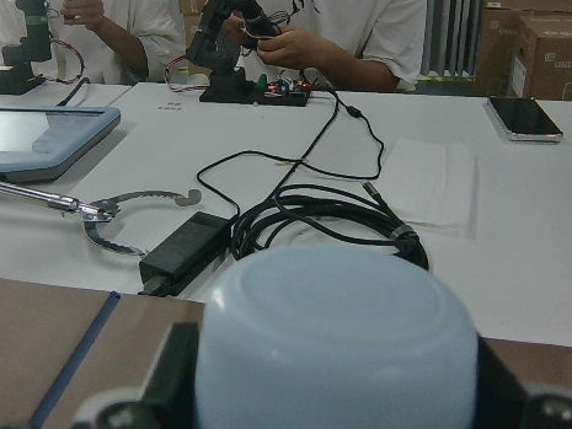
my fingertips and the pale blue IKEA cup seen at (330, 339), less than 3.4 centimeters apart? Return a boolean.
False

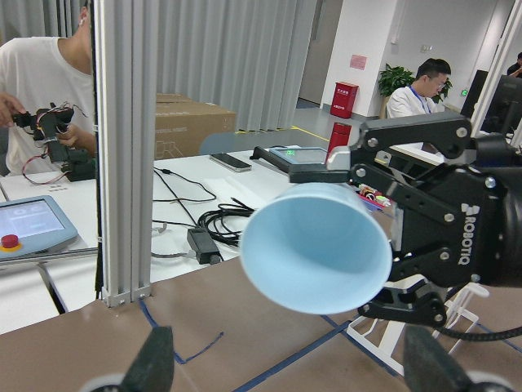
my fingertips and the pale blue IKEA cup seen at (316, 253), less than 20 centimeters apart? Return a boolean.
True

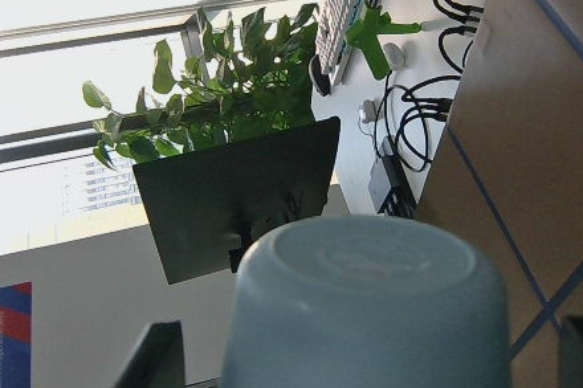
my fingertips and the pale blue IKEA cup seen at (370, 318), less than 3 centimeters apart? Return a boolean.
False

